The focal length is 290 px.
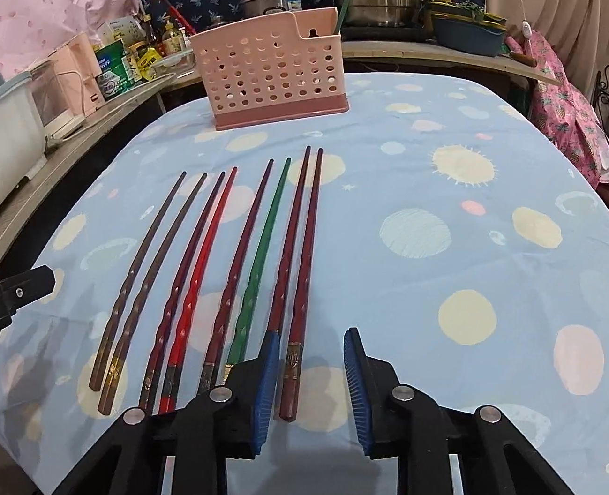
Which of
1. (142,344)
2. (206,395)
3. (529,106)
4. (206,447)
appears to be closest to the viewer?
(206,447)

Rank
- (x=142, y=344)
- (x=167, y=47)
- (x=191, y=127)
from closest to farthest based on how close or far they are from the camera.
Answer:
(x=142, y=344) < (x=191, y=127) < (x=167, y=47)

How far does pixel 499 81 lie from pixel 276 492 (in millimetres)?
985

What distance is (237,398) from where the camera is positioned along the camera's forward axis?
0.245 feet

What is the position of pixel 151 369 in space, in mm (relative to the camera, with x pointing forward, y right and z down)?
(145, -92, 71)

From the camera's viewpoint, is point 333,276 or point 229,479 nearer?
point 229,479

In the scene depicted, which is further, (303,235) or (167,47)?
(167,47)

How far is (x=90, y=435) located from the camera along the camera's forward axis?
0.116m

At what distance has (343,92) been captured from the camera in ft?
1.094

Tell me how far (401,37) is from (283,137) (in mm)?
683

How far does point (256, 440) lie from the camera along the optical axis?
0.063m

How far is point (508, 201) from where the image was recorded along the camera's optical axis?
0.192 metres

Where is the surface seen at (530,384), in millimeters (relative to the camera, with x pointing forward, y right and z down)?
(103, 116, 68)

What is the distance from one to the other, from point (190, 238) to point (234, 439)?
18.5 cm

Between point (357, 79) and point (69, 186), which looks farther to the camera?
point (357, 79)

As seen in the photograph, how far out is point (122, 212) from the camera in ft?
0.905

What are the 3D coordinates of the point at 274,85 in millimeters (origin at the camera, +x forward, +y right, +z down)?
(322, -38, -203)

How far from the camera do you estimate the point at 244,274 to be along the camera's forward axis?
18.5cm

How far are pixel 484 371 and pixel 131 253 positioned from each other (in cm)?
27.2

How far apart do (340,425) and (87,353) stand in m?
0.183

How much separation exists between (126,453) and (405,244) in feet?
0.590

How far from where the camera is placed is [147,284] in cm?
19.4

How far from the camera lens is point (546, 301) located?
0.427ft
